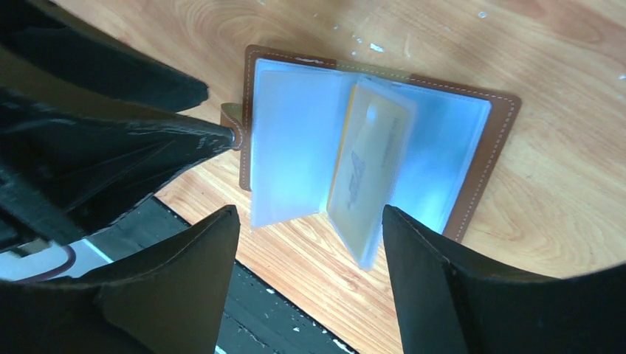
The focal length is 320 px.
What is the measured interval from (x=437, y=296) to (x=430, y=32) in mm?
141

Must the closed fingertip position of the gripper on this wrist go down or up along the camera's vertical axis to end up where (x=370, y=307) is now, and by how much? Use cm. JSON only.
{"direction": "down", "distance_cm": 8.7}

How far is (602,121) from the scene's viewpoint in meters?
0.153

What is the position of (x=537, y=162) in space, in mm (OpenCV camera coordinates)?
(123, -7, 170)

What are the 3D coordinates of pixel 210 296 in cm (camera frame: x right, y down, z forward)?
(-3.3, 4.1, 10.6)

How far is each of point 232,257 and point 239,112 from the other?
0.393ft

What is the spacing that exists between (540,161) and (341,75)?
0.119 meters

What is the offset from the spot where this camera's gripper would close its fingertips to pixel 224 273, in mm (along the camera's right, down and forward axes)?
(-27, 20, -28)

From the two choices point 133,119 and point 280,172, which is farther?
point 280,172

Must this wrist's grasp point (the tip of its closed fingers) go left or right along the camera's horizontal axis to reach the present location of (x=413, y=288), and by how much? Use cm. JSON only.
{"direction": "right", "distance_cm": 3.9}

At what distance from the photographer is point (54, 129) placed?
10.2 centimetres

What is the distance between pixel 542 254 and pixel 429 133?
9.9 cm

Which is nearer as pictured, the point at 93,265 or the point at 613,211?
the point at 613,211

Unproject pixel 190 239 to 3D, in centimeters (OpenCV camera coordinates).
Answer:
(-3.7, 2.0, 9.9)

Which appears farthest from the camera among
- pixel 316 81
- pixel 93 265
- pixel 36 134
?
pixel 93 265

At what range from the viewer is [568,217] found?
0.174 meters

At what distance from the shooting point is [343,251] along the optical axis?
0.239 metres

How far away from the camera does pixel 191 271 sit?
9.0 centimetres

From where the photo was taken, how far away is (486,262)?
8.0cm

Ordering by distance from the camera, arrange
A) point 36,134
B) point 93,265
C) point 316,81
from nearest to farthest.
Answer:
point 36,134, point 316,81, point 93,265

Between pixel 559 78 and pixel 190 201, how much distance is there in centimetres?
27.2

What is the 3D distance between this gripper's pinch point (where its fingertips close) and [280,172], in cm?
6.0

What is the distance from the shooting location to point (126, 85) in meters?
0.152

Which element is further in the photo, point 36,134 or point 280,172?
point 280,172

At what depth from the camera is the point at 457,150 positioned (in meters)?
0.181

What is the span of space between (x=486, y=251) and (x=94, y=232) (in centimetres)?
21.5

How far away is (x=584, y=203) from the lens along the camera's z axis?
0.169m
